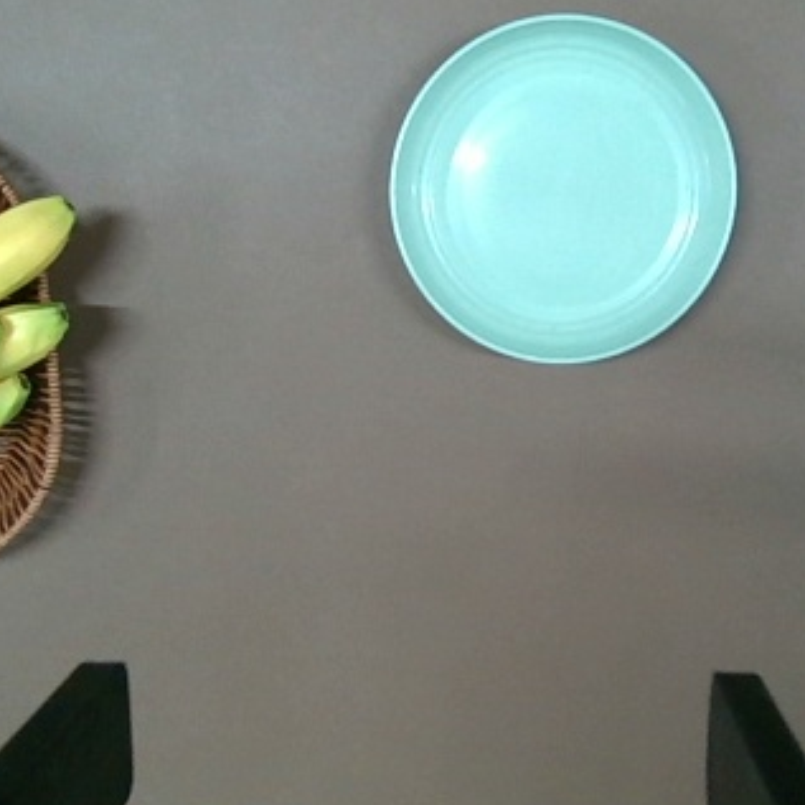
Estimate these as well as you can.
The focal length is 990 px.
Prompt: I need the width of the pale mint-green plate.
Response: Approx. 7.8 inches

